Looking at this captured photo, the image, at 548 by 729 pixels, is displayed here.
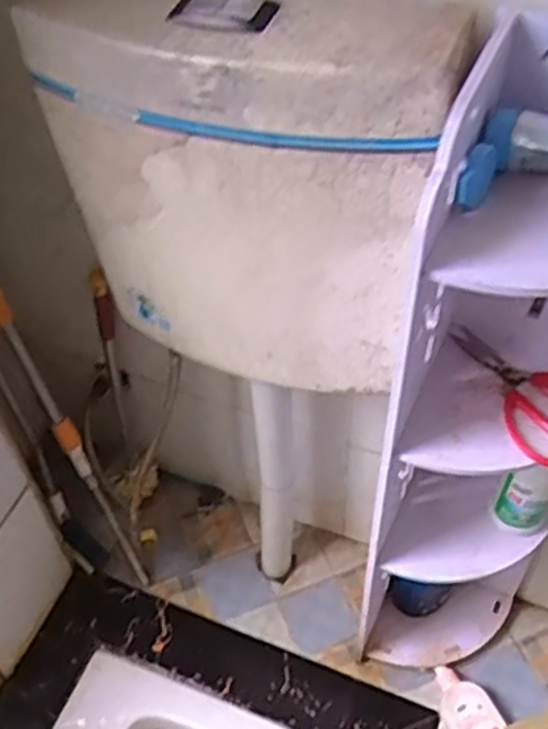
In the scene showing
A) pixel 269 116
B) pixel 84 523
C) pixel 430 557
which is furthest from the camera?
pixel 84 523

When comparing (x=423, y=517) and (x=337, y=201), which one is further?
(x=423, y=517)

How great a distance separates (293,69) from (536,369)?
0.448m

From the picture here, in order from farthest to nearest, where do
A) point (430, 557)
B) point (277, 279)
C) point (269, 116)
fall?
point (430, 557) > point (277, 279) > point (269, 116)

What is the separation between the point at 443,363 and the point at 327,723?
2.085ft

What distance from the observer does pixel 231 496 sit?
55.15 inches

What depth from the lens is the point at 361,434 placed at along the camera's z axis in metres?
1.095

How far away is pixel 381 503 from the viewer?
85.0 centimetres

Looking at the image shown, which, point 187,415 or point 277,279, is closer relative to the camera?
point 277,279

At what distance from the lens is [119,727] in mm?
1179

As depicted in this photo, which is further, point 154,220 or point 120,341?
point 120,341

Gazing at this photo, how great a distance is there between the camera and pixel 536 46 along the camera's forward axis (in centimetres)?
62.6

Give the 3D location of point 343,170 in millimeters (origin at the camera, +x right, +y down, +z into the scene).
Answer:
(54, -151, 635)

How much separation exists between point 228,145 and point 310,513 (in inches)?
33.71

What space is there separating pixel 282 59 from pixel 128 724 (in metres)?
0.992

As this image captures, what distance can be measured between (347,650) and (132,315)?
2.116 feet

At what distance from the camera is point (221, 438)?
50.84 inches

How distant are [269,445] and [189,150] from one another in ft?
1.624

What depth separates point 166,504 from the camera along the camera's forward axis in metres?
1.408

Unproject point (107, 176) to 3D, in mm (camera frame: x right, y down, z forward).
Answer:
(-155, -174, 753)

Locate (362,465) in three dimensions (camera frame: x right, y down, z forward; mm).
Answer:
(126, 143, 1138)

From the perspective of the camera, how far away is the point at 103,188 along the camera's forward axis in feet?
2.529

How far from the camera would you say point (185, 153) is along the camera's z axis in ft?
2.198
